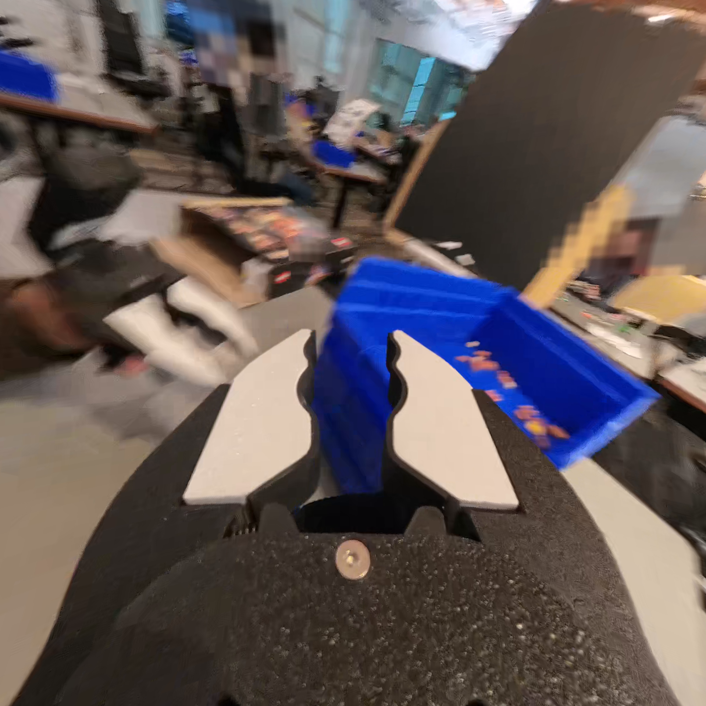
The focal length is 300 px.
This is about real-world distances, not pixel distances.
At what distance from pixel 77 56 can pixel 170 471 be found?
4.237 m

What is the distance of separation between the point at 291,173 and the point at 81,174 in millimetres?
2631

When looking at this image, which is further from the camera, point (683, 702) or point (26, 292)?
point (683, 702)

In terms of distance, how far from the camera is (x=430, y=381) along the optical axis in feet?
0.319

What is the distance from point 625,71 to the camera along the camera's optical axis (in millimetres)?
433

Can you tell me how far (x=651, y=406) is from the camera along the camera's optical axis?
2.765 metres

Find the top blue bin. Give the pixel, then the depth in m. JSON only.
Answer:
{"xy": [420, 305], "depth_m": 0.355}

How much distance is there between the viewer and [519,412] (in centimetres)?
36.8

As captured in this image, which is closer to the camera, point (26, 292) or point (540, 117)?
point (26, 292)

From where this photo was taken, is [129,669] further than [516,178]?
No

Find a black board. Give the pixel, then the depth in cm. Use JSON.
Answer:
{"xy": [535, 134], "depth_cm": 47.5}

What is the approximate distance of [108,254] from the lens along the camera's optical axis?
23.8 centimetres

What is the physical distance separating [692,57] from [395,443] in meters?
0.708

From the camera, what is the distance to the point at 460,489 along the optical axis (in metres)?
0.065

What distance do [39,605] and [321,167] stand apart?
8.355ft

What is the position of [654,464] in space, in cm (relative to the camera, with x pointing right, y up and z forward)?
(210.4, -77.9, 206.8)

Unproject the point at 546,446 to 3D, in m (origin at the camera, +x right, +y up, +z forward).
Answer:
(0.225, -0.109, 0.345)

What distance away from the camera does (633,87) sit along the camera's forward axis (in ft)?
1.402

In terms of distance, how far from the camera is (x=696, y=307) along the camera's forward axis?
130.3 centimetres
